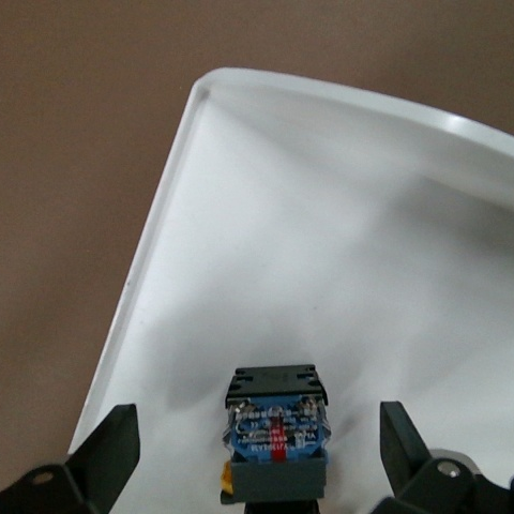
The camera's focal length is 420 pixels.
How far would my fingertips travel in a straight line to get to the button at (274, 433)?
1.6 cm.
